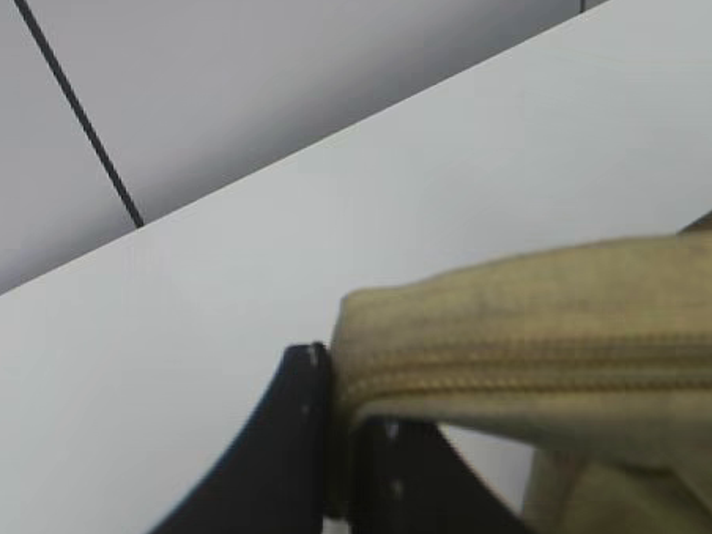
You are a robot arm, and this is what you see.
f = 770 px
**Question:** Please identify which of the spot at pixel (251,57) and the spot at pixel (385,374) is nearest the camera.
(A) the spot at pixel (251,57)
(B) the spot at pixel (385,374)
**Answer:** B

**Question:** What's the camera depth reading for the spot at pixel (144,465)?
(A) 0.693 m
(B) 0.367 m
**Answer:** B

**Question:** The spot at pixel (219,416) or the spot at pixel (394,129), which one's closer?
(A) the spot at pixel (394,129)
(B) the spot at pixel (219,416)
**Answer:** B

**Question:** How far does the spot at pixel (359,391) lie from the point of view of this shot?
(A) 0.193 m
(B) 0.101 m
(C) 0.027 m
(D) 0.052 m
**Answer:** B

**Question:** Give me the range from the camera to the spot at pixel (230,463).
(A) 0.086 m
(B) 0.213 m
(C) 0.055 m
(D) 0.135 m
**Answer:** A

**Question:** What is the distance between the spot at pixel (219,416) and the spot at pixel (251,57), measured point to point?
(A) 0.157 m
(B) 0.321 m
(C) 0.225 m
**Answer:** C

